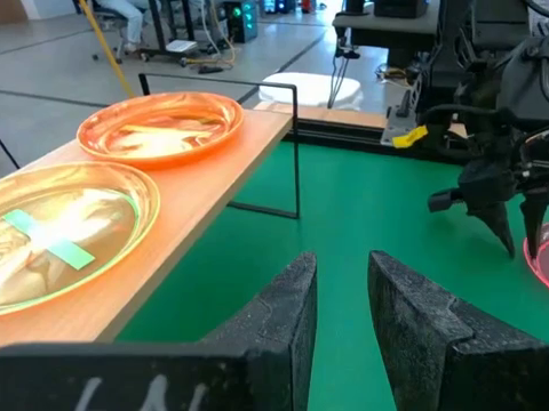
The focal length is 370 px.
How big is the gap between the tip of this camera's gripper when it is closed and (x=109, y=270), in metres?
0.18

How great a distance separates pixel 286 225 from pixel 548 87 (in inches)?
12.63

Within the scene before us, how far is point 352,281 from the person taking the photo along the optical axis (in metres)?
0.40

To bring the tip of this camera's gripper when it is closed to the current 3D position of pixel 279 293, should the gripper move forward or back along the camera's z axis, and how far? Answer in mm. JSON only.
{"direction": "back", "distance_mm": 30}

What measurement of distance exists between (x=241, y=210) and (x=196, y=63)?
3.29 metres

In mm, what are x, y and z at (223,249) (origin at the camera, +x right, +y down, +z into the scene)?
(-61, 54, 465)

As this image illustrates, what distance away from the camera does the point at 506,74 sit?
0.31 metres

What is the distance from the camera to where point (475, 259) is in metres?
0.41

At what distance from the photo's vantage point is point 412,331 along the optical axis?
0.226 ft

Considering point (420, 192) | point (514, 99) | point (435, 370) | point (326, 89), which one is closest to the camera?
point (435, 370)

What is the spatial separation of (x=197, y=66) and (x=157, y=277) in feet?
11.32

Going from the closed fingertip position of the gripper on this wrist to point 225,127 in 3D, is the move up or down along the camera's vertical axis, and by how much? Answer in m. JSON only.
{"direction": "up", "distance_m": 0.097}

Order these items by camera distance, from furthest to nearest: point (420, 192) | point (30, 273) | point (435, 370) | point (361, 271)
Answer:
point (420, 192), point (361, 271), point (30, 273), point (435, 370)

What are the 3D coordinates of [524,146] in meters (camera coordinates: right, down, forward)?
(0.261, -0.062, 0.361)

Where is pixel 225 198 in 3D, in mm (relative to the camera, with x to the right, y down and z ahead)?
(-39, -6, 308)

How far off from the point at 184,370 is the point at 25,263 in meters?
0.26

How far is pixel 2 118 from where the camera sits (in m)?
2.89

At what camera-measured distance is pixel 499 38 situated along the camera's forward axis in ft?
1.19

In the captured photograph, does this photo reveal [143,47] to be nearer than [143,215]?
No

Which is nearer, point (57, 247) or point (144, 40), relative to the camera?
point (57, 247)

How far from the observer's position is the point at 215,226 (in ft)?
1.65

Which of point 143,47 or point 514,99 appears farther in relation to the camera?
point 143,47

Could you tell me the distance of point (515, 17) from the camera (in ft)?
1.18

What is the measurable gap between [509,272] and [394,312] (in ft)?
1.32

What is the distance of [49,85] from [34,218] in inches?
146.43

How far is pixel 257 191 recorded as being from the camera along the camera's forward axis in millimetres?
562

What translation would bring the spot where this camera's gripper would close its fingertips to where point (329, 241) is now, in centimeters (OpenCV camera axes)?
(4.9, 2.5, 35.2)
